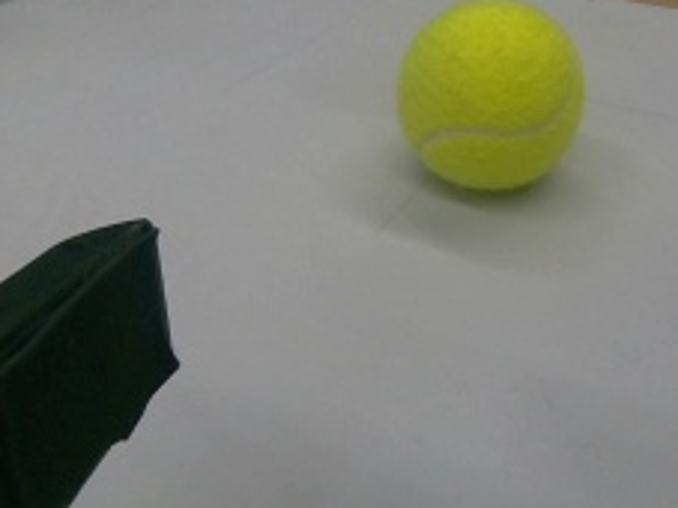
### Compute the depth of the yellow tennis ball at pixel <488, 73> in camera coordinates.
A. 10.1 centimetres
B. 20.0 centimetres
B.

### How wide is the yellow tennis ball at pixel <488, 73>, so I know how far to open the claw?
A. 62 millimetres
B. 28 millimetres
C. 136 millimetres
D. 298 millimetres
A.

